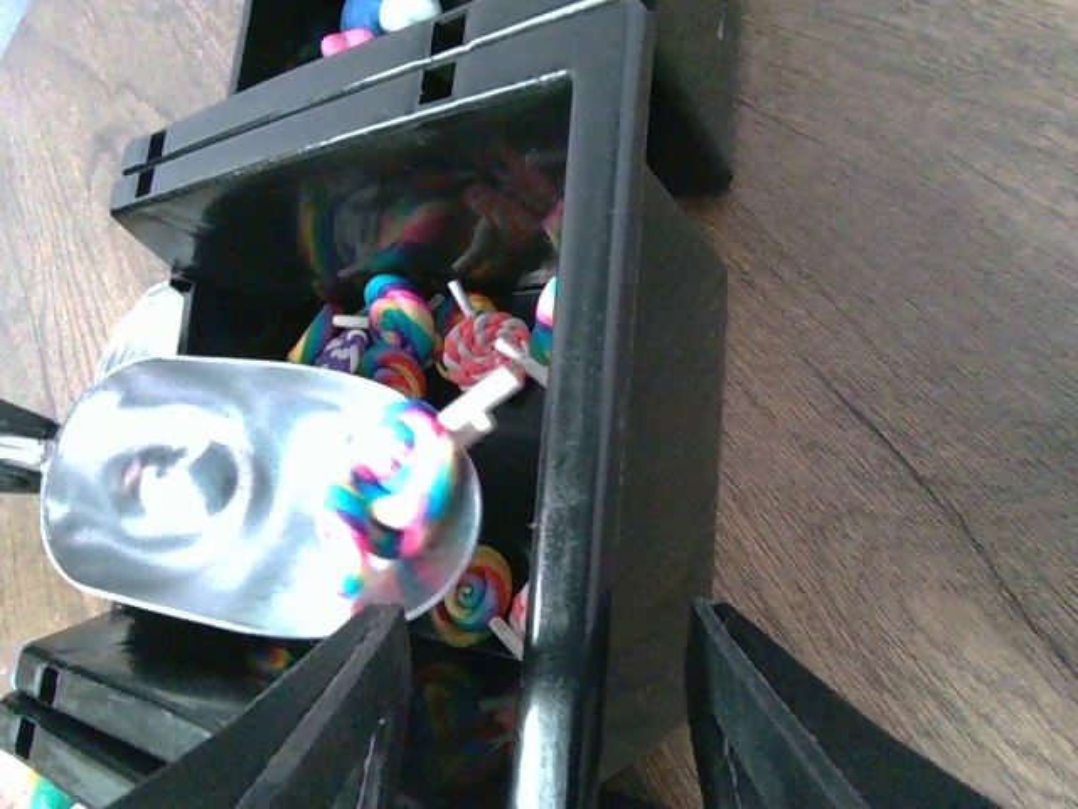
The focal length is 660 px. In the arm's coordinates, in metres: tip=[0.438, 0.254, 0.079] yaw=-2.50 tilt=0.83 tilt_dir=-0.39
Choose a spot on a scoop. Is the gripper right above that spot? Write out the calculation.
Scoop: at (189, 471)
Going straight down, the gripper lands at: (546, 641)
Gap right in the image: about -0.098 m
Gap up in the image: about 0.032 m
Image right, in the arm's axes = (cos(yaw), sin(yaw)) = (cos(-2.50), sin(-2.50)) = (-0.801, -0.598)
Image up, in the arm's axes = (-sin(yaw), cos(yaw)) = (0.598, -0.801)
Move = gap right * image right + gap up * image up = -0.098 * (-0.801, -0.598) + 0.032 * (0.598, -0.801) = (0.098, 0.033) m
Goal = tip + move = (0.438, 0.254) + (0.098, 0.033) = (0.536, 0.287) m
Length of the move = sqrt(0.098^2 + 0.033^2) = 0.103 m
Lined up (within 0.02 m)? 0.103 >= 0.02, so no
